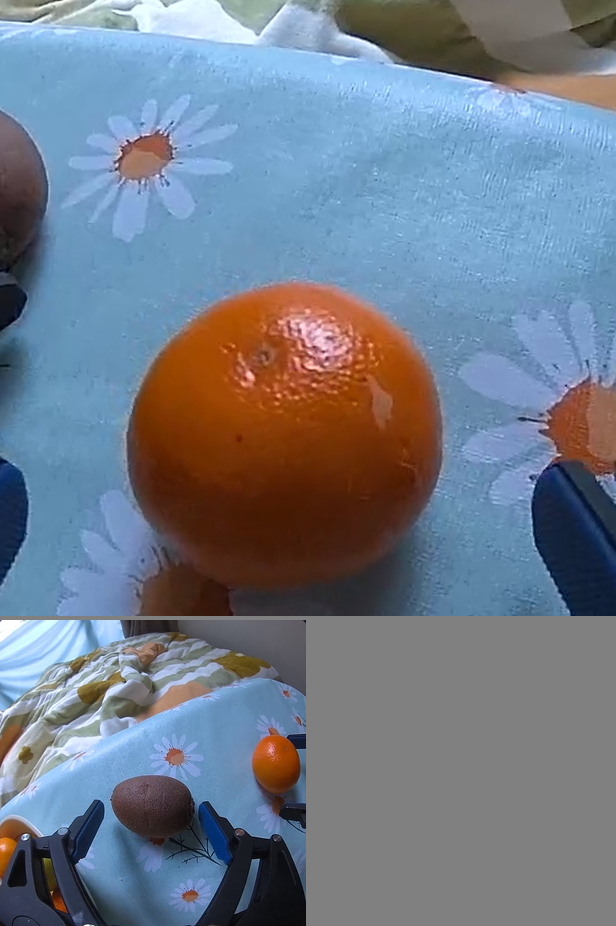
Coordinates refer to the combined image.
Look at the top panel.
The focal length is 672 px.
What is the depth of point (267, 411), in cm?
10.4
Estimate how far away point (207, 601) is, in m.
0.131
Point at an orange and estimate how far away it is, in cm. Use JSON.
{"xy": [284, 432], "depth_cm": 10.3}
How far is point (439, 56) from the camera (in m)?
0.402
